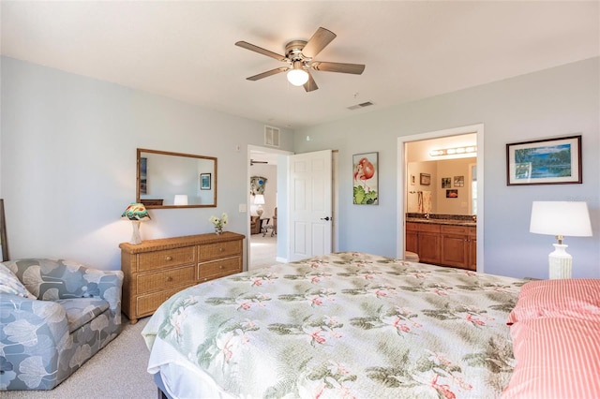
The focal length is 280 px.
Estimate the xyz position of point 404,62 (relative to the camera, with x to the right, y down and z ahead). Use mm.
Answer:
(961, -1262, 2547)

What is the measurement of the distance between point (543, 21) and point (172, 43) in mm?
2767

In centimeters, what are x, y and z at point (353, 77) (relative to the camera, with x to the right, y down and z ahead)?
(56, -127, 287)

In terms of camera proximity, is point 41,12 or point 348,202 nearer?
point 41,12

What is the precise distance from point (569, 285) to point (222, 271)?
3.22 metres

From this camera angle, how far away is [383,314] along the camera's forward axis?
129cm

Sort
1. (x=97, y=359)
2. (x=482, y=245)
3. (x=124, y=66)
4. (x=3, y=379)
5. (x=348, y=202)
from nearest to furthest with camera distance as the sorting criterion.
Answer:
(x=3, y=379)
(x=97, y=359)
(x=124, y=66)
(x=482, y=245)
(x=348, y=202)

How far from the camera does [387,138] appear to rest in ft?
12.8

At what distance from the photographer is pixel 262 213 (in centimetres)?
982

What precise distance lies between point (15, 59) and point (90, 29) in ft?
3.64

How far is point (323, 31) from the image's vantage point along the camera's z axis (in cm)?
172

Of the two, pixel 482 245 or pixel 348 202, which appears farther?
pixel 348 202

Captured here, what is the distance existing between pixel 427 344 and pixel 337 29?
208 cm

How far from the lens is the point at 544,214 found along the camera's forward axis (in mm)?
2203

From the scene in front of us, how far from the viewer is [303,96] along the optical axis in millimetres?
3428

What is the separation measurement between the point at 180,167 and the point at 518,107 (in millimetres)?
3940

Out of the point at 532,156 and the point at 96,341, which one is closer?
the point at 96,341

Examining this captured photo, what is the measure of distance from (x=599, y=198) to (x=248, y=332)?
3.20 meters

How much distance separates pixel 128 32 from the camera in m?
2.09

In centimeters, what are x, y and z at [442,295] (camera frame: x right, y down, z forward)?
(79, 53, 154)

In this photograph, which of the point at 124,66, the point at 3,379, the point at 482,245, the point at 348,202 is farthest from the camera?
the point at 348,202

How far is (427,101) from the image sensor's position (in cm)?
351

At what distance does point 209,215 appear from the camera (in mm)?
3928
